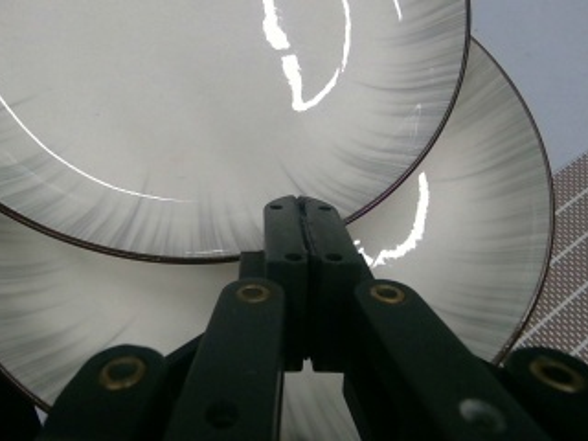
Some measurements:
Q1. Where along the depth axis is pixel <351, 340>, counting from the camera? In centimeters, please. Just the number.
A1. 7.6

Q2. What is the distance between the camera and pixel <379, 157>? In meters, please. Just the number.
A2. 0.145

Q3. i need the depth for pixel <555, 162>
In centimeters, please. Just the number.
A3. 17.9

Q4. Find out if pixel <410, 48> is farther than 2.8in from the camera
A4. Yes.

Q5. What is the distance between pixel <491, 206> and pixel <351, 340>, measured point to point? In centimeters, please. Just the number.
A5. 8.2

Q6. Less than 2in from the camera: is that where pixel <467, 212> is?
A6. No.

